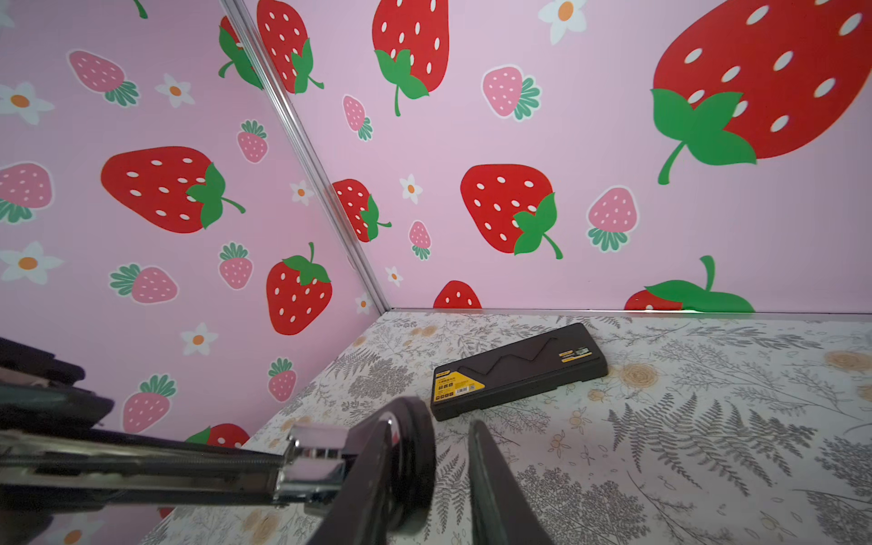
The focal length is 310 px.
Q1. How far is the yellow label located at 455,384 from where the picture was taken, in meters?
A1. Looks like 0.464 meters.

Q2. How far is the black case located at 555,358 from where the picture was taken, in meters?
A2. Looks like 0.425 meters.

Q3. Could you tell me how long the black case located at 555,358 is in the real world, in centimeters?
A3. Probably 24.2 centimeters.

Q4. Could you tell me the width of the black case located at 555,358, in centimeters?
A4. Something like 8.2 centimeters.

